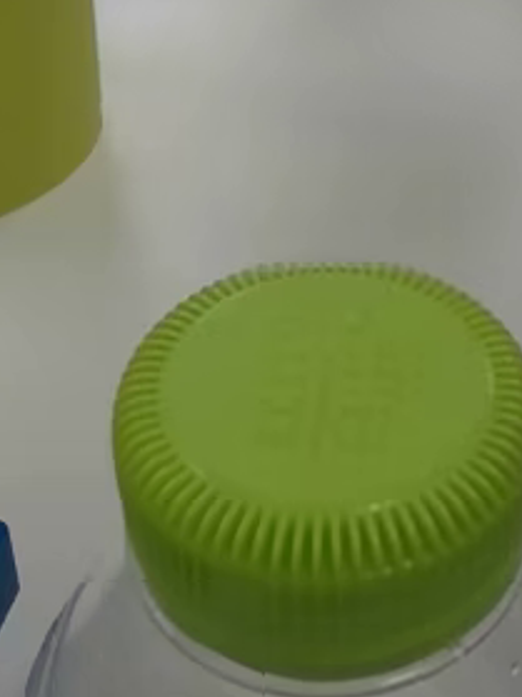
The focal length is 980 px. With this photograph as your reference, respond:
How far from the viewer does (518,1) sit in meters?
0.555

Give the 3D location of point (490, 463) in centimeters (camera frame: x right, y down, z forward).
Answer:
(1.5, 0.8, 6.5)

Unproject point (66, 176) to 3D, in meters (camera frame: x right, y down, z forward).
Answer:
(-0.086, -0.078, 0.448)

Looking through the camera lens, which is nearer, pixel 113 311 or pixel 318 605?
pixel 318 605

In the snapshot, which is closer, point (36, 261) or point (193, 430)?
point (193, 430)

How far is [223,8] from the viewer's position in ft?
1.855

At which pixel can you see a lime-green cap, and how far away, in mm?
(328, 458), 66 mm

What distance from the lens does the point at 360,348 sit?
0.239 feet

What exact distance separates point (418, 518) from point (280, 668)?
0.015 metres

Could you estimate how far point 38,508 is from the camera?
32.2 centimetres

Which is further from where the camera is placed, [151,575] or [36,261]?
[36,261]

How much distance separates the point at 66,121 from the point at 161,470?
1.274ft

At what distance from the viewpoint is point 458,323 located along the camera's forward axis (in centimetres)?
7.4

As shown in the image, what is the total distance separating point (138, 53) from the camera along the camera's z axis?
0.529 metres

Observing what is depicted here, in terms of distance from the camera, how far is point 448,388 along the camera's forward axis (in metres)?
0.069

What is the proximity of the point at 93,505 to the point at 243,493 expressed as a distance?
0.264 metres

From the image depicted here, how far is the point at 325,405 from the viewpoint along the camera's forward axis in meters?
0.069
